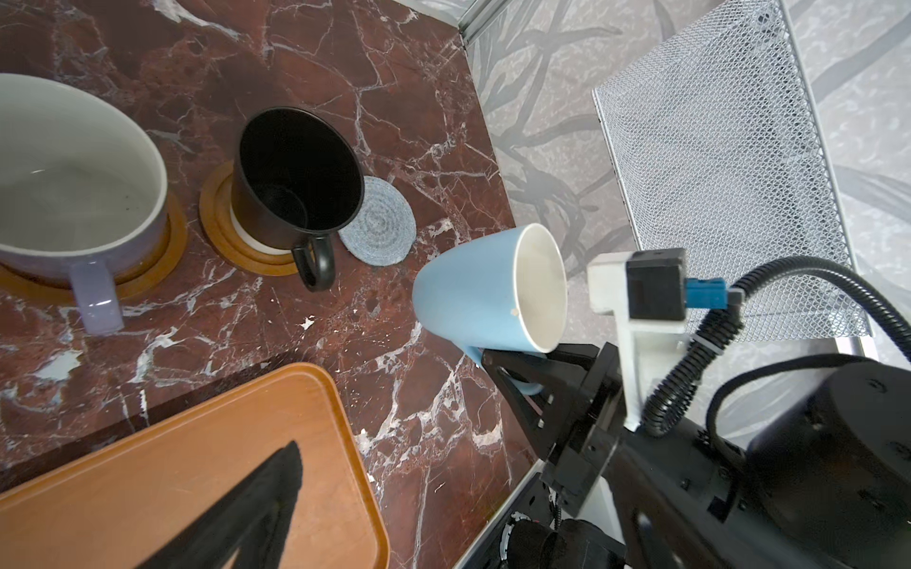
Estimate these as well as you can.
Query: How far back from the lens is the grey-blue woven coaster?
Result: around 0.389 m
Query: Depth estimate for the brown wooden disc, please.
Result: around 0.275 m
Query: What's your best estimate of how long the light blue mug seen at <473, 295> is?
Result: around 0.120 m
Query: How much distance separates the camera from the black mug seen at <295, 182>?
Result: around 0.304 m
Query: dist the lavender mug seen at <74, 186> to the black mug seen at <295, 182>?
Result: around 0.143 m
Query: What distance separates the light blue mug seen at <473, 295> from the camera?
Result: around 0.212 m
